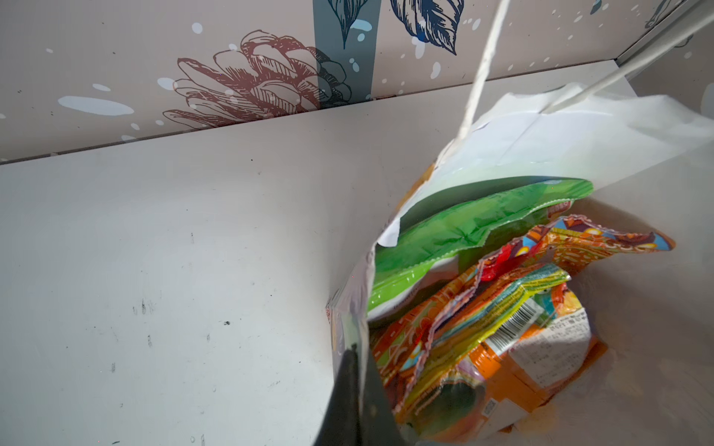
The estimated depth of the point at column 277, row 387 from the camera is 28.8 cm.
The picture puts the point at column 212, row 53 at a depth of 29.8 cm.
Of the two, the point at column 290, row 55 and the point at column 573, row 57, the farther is the point at column 573, row 57.
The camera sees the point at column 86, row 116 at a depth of 31.8 cm.
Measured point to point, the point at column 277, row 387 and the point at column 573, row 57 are 73.1 cm apart.
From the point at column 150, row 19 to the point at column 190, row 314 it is 29.9 cm.
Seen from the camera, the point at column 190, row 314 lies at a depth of 29.9 cm.
